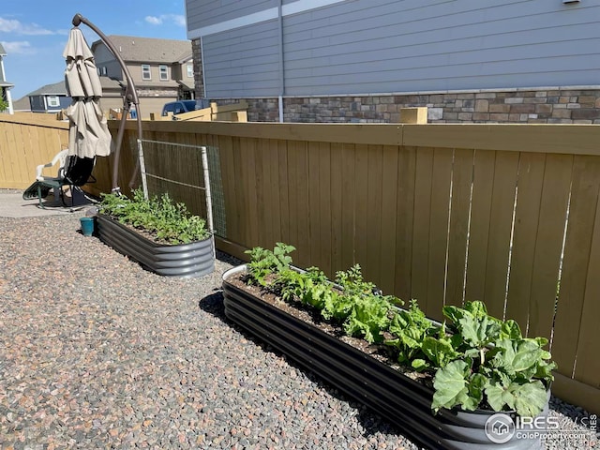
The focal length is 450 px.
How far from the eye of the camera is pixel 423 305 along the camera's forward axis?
3.29 m

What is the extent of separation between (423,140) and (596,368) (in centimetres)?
166

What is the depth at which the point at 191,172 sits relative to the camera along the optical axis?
5.72 m

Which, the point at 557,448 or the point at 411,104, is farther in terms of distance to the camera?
the point at 411,104

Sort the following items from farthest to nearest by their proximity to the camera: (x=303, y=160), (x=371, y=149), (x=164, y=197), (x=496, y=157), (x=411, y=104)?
1. (x=411, y=104)
2. (x=164, y=197)
3. (x=303, y=160)
4. (x=371, y=149)
5. (x=496, y=157)

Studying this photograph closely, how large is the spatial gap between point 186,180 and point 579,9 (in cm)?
536

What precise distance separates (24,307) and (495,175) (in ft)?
12.8

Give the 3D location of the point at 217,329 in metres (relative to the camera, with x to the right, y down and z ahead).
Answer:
(-0.66, 0.83, 3.56)

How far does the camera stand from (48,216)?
24.3 ft

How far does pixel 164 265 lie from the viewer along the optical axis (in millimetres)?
4652

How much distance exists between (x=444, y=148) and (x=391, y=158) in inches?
17.6

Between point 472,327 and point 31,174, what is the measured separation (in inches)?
415

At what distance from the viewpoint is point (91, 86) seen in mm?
6297

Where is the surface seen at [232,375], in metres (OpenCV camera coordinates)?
(-0.44, 0.98, 2.93)

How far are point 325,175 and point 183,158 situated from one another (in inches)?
104

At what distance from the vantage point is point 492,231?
279 cm

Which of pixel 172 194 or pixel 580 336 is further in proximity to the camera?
pixel 172 194

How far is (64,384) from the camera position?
2801 mm

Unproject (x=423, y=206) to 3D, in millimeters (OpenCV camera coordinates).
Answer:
(863, -128, 3133)

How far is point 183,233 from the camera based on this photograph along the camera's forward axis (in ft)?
15.9

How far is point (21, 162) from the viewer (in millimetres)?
9930

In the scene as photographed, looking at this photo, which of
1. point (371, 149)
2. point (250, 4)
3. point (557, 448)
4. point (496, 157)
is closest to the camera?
point (557, 448)

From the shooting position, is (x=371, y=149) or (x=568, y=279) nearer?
(x=568, y=279)
